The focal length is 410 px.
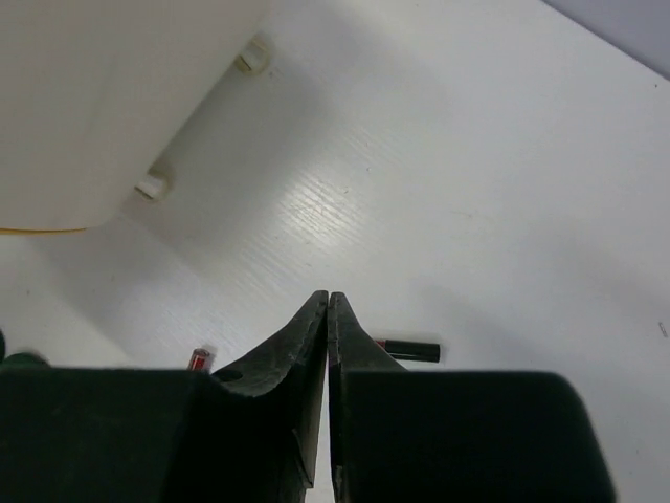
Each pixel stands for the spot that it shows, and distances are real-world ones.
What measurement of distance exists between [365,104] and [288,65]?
2.64 inches

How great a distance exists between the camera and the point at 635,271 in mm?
275

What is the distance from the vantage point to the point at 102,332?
34.1cm

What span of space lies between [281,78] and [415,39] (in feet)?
0.336

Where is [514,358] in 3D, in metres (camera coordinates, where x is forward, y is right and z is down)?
(0.289, 0.120, 0.078)

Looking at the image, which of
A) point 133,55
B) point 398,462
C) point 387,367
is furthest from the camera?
point 133,55

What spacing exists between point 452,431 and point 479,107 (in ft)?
0.966

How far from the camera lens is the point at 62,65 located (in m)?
0.153

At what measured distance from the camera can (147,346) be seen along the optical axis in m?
0.334

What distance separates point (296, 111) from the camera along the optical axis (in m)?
0.309

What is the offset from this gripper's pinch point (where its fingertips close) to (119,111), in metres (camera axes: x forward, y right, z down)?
(0.041, -0.099, -0.083)

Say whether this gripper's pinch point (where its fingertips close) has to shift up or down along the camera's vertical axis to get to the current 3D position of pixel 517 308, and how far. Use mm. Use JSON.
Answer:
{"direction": "down", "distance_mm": 23}

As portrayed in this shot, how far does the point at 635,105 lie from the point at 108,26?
1.013 ft

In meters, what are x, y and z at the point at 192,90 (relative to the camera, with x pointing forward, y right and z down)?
(0.223, -0.083, -0.086)

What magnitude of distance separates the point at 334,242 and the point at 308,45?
14.9 centimetres

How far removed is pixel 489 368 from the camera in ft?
0.957

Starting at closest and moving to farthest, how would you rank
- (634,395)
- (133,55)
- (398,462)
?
(398,462) → (133,55) → (634,395)

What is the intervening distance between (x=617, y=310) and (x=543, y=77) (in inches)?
6.60

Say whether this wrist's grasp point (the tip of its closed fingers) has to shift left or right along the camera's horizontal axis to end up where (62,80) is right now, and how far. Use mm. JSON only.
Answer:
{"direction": "left", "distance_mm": 103}

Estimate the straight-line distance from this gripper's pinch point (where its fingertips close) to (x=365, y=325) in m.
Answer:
0.162

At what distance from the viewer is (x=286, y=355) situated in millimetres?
87

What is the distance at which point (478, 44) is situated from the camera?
0.941ft

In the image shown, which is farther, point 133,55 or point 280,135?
point 280,135

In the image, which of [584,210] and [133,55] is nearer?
[133,55]

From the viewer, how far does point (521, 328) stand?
0.943 ft

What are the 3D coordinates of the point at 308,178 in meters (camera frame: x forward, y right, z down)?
(0.309, -0.027, -0.052)
